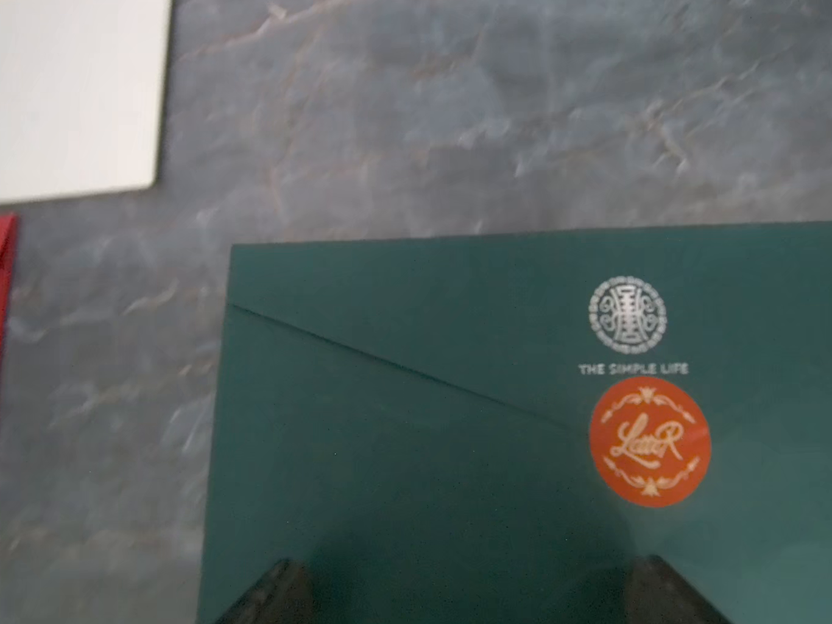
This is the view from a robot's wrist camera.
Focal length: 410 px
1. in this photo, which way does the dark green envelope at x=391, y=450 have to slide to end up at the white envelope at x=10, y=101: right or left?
Left.
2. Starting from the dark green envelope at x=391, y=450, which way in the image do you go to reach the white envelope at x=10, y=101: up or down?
Up.
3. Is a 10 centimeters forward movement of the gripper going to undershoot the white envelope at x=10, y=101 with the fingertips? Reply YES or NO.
NO.
